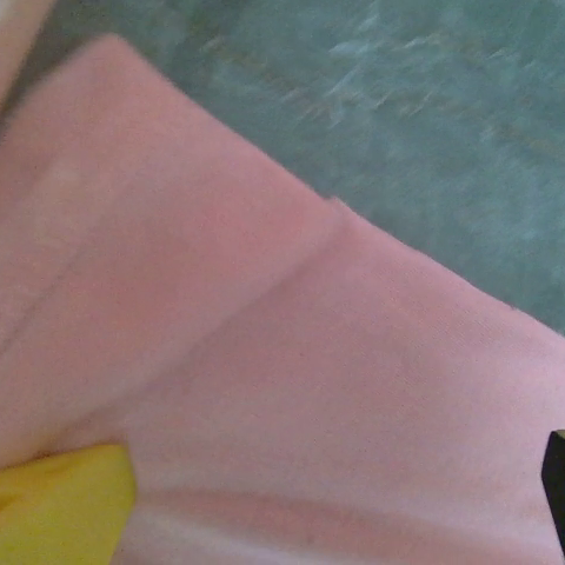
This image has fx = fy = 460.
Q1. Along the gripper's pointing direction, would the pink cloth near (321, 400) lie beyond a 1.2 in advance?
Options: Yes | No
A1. No

